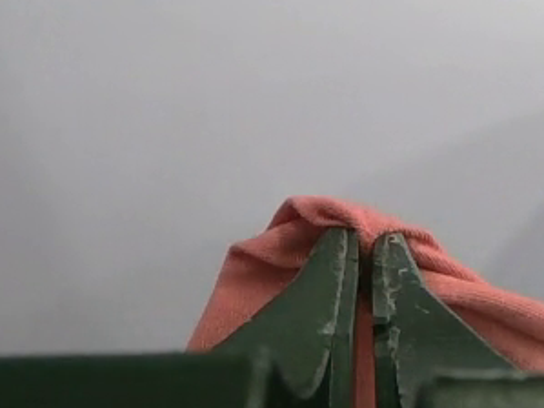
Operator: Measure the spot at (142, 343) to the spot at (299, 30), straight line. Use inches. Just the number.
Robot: 17.8
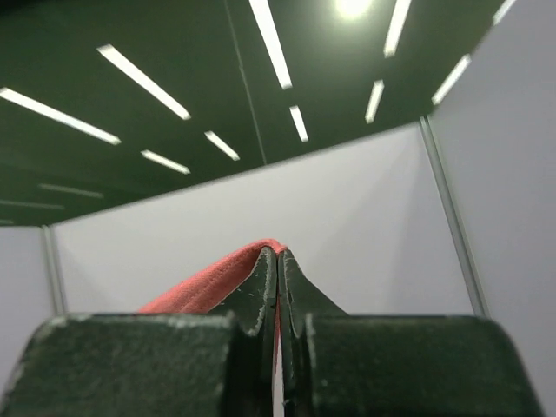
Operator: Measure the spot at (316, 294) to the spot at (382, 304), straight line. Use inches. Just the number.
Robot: 35.5
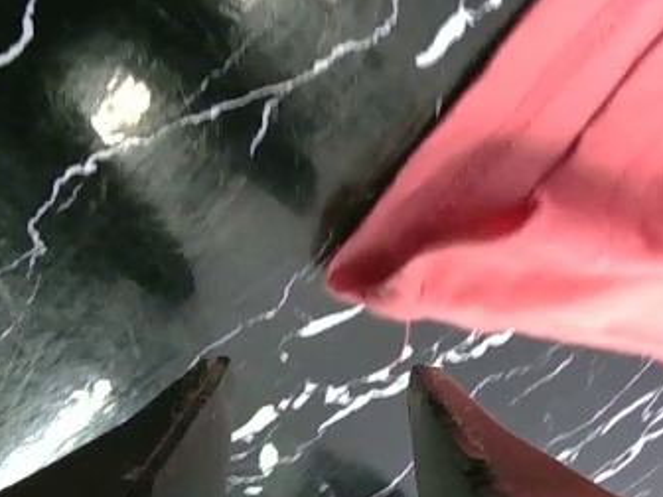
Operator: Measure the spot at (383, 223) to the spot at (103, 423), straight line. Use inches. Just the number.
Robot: 2.9
